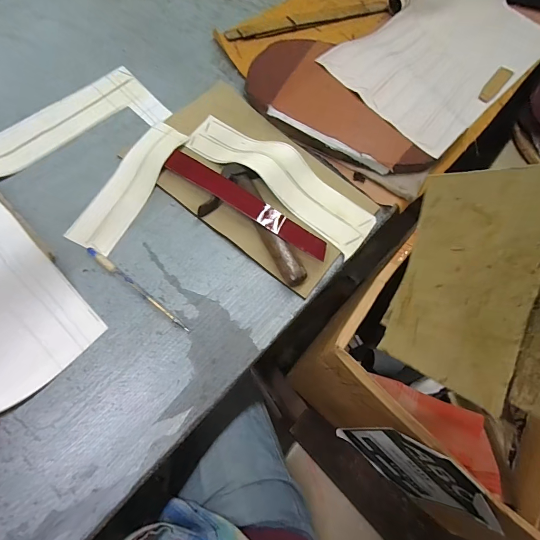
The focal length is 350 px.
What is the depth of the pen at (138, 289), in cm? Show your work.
Edge pixels: (87, 248), (189, 330)
Actual size across the view ≈ 14.3 cm
Size in the image = √((189 - 87)² + (330 - 248)²) = 131 px
Distance from the camera = focal length · actual size / size in the image = 350 · 14.3 / 131 = 38.2 cm
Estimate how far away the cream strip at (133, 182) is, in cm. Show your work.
Edge pixels: (171, 127), (83, 247)
Actual size across the view ≈ 18.5 cm
Size in the image = √((171 - 83)² + (247 - 127)²) = 149 px
Distance from the camera = focal length · actual size / size in the image = 350 · 18.5 / 149 = 43.5 cm
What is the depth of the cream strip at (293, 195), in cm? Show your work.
Edge pixels: (202, 121), (366, 236)
Actual size across the view ≈ 26.1 cm
Size in the image = √((366 - 202)² + (236 - 121)²) = 200 px
Distance from the camera = focal length · actual size / size in the image = 350 · 26.1 / 200 = 45.7 cm
